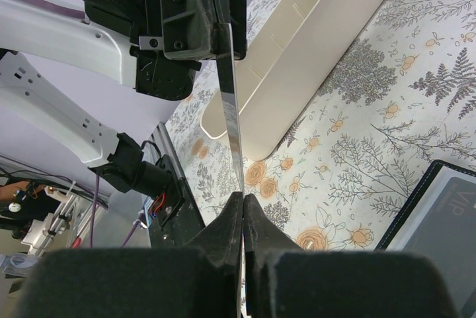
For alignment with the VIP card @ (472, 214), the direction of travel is right.
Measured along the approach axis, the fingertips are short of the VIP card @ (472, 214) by 0.6 inches.
